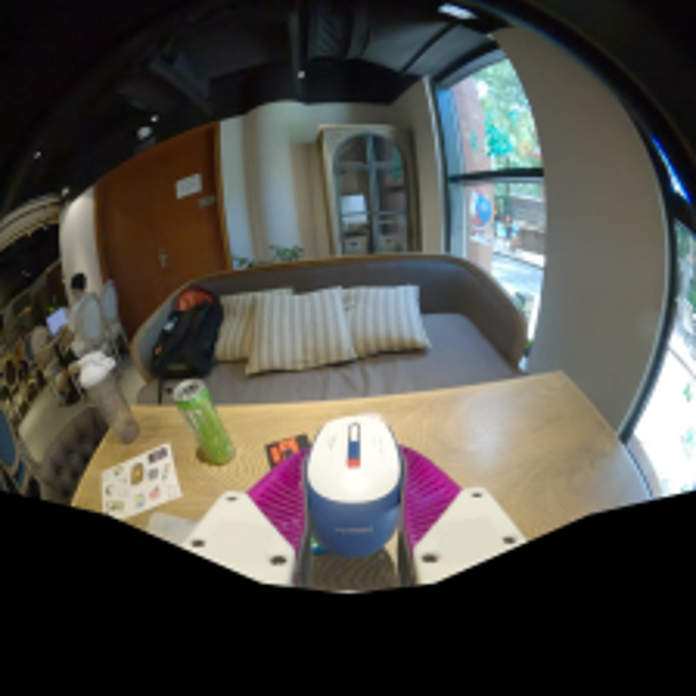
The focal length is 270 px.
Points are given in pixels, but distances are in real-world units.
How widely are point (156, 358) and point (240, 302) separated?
1.771 feet

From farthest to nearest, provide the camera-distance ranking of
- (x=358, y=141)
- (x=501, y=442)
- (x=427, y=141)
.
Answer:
(x=358, y=141) → (x=427, y=141) → (x=501, y=442)

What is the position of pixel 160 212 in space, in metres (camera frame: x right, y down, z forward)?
(-2.185, -1.558, 2.267)

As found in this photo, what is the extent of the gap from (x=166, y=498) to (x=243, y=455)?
0.180 m

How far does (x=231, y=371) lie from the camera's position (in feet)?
3.733

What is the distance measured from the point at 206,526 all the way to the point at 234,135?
3.240m

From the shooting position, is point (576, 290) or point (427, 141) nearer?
point (576, 290)

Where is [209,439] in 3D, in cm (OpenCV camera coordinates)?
(-22.6, 15.0, 38.3)

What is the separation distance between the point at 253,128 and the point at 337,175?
3.821ft

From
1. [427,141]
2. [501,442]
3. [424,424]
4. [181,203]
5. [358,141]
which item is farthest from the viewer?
[181,203]

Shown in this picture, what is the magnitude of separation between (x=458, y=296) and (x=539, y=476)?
114.6 cm

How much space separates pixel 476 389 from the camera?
1.762 ft

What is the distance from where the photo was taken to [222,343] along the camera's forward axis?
1226mm

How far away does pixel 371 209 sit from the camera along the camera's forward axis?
221.8 cm

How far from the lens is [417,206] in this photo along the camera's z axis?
2.251 metres

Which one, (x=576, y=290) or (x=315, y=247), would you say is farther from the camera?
(x=315, y=247)

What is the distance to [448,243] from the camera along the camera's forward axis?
205.8 centimetres

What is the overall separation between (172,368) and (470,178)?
218.8 centimetres

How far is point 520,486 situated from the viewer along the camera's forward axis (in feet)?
1.037

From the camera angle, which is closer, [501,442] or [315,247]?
[501,442]

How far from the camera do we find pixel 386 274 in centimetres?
135.5

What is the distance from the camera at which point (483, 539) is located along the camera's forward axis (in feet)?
0.213

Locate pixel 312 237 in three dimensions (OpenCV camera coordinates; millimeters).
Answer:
(-373, -1128, 2630)
